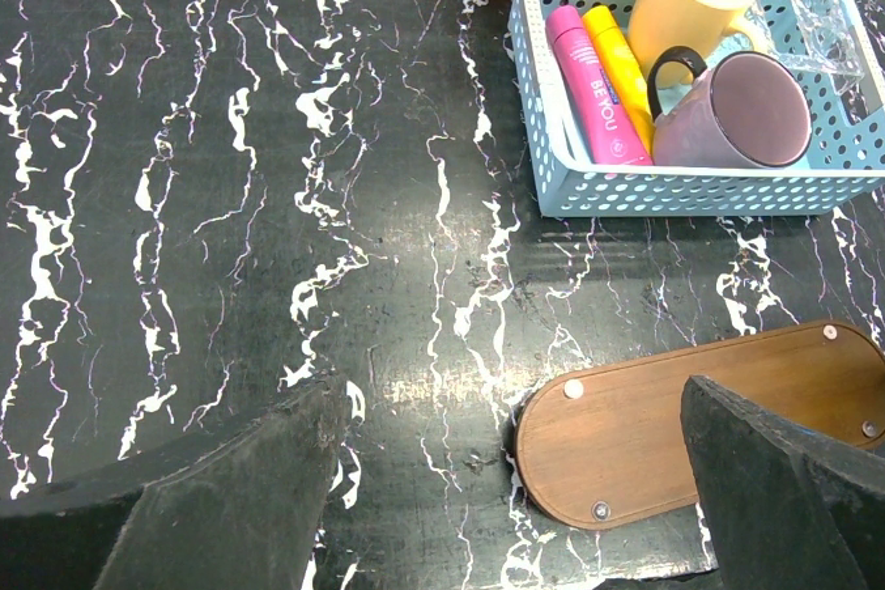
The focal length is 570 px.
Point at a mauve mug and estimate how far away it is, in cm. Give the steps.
Pixel: (736, 124)
Opposite edges: (728, 166), (731, 55)
Size in pixels = √((731 − 728)² + (166 − 55)²) = 111 px
Real size ≈ 7.9 cm
Depth = focal length × real size ÷ size in pixels = 570 × 7.9 ÷ 111 = 40.6 cm
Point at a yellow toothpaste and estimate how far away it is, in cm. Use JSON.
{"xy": [609, 42], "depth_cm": 46.3}
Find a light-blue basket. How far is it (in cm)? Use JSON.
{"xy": [859, 153], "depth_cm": 46.6}
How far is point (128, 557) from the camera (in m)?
0.07
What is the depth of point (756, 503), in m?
0.10
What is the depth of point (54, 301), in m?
0.34
